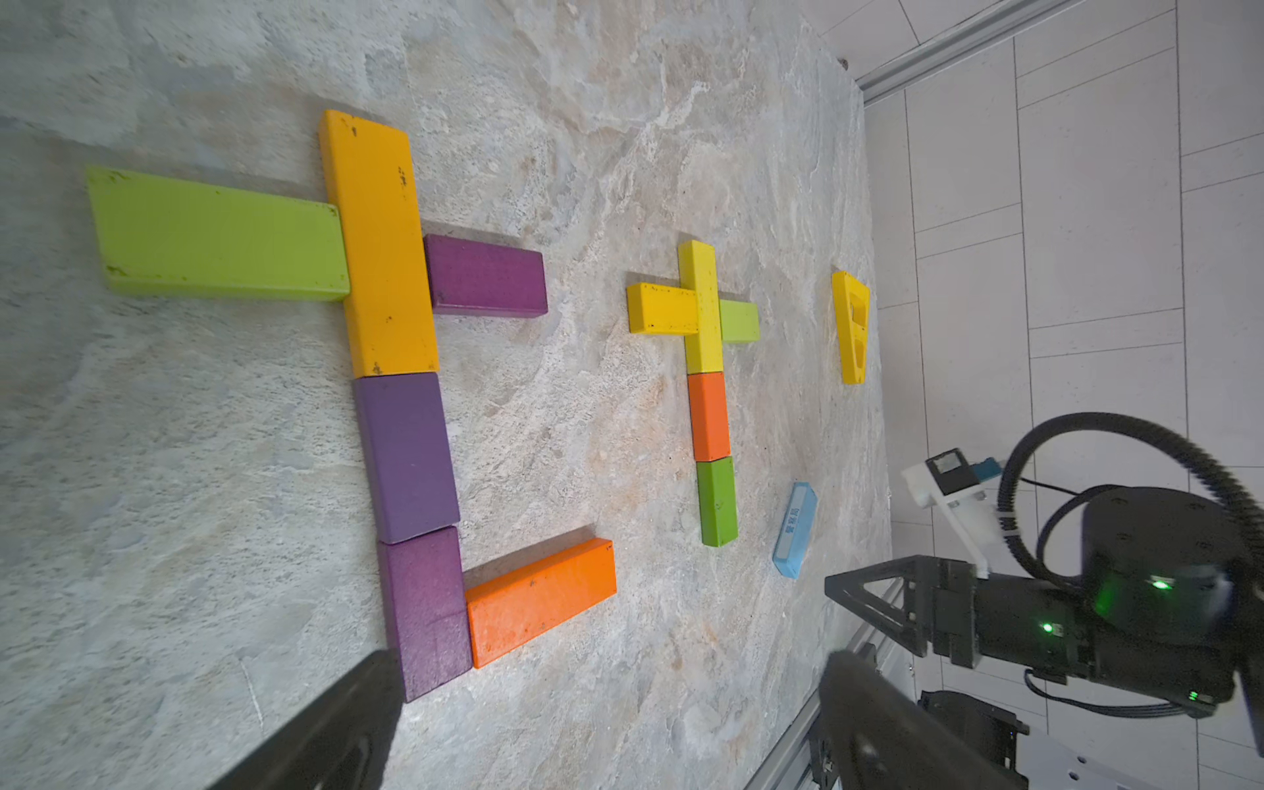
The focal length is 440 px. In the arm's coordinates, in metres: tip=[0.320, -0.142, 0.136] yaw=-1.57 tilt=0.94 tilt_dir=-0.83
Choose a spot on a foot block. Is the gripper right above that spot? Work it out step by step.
Foot block: pixel (397, 401)
Going straight down, the gripper lands at: (415, 576)
Gap right in the picture ≈ -0.011 m
Gap up in the picture ≈ 0.063 m
Picture right, in the arm's axes = (cos(yaw), sin(yaw)) = (cos(-1.57), sin(-1.57)) = (0.001, -1.000)
Picture up, in the arm's axes = (-sin(yaw), cos(yaw)) = (1.000, 0.001)
Move = gap right · picture right + gap up · picture up = -0.011 · (0.001, -1.000) + 0.063 · (1.000, 0.001) = (0.063, 0.011) m
Goal = tip + move = (0.320, -0.142) + (0.063, 0.011) = (0.383, -0.131) m
Length of the move = √(0.063² + 0.011²) = 0.064 m
Lined up (within 0.02 m)? 0.064 ≥ 0.02, so no
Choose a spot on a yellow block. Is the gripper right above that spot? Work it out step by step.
Yellow block: pixel (366, 152)
Going straight down, the gripper lands at: (415, 576)
Gap right in the picture ≈ -0.027 m
Gap up in the picture ≈ 0.149 m
Picture right, in the arm's axes = (cos(yaw), sin(yaw)) = (cos(-1.57), sin(-1.57)) = (0.001, -1.000)
Picture up, in the arm's axes = (-sin(yaw), cos(yaw)) = (1.000, 0.001)
Move = gap right · picture right + gap up · picture up = -0.027 · (0.001, -1.000) + 0.149 · (1.000, 0.001) = (0.149, 0.027) m
Goal = tip + move = (0.320, -0.142) + (0.149, 0.027) = (0.469, -0.115) m
Length of the move = √(0.149² + 0.027²) = 0.151 m
Lined up (within 0.02 m)? 0.151 ≥ 0.02, so no
